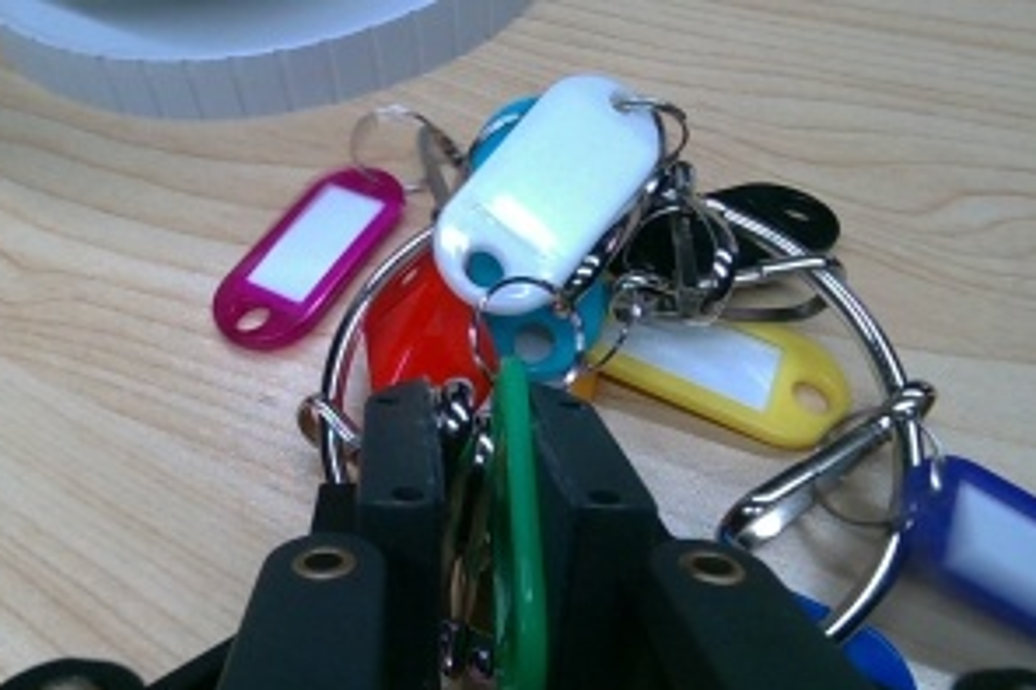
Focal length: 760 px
Q: To put the blue tag near (1009, 551) dead centre, is aiming the camera a bit more to the left the correct fix?
A: no
Q: If this photo were turned upside down, which would then appear higher in it: the blue tag near (1009, 551) or the yellow tag near (747, 376)?
A: the blue tag
Q: If the blue tag near (1009, 551) and the yellow tag near (747, 376) exchange spots in this image, where does the yellow tag near (747, 376) sit relative to the blue tag near (1009, 551), left or right?
A: right
